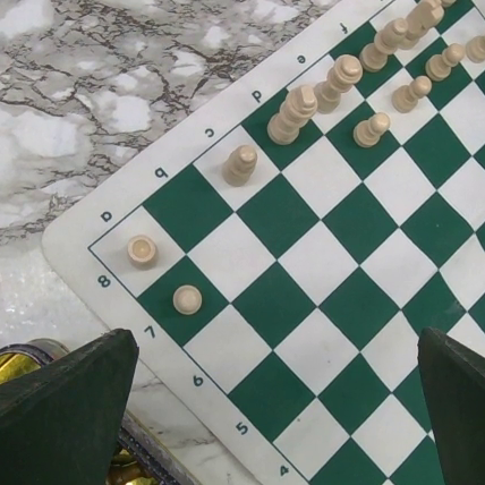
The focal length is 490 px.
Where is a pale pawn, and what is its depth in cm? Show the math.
Position in the image: (409, 93)
Edges: (395, 108), (426, 77)
Span in the image = sqrt((426 - 395)^2 + (108 - 77)^2) = 44 px
Actual span ≈ 2.8 cm
Depth = focal length * actual span / span in the image = 490 * 2.8 / 44 = 31.2 cm
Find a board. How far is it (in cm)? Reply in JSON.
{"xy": [469, 229], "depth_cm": 32.4}
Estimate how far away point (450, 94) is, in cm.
32.6
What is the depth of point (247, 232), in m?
0.285
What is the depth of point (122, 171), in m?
0.268
